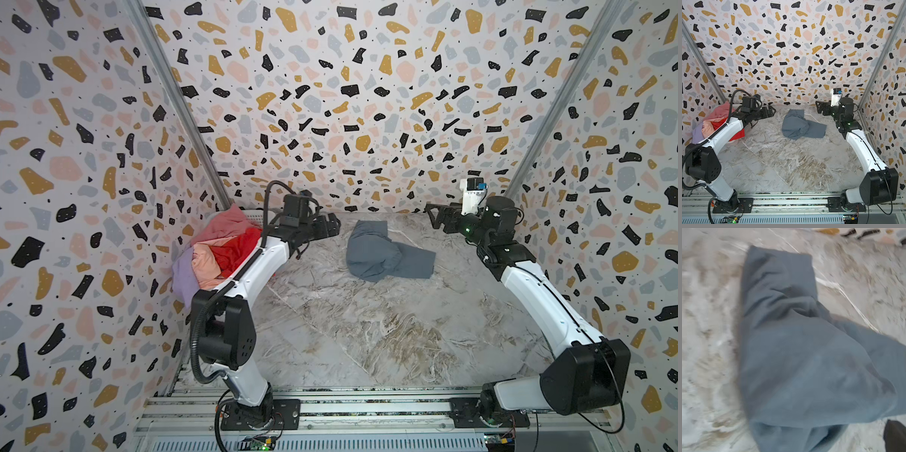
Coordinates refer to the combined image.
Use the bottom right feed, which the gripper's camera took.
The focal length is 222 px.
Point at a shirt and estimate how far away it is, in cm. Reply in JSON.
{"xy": [807, 349], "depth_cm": 27.3}
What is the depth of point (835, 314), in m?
0.418
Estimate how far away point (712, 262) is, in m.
0.344
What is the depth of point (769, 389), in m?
0.256
